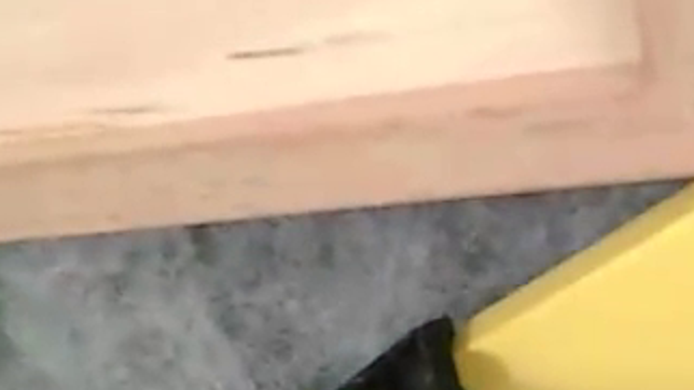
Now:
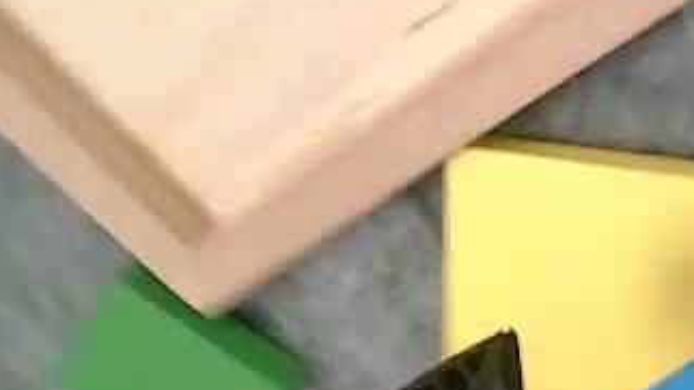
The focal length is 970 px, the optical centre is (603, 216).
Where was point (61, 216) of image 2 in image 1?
out of view
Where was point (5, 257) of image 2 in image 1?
out of view
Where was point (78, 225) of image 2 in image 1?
out of view
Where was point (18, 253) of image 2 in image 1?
out of view
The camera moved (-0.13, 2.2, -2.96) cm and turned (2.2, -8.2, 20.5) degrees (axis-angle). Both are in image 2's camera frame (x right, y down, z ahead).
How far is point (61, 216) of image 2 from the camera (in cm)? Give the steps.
In image 1: out of view, so can't triangulate
Depth ~ 17.3 cm
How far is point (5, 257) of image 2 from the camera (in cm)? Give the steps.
In image 1: out of view, so can't triangulate
Depth ~ 18.0 cm
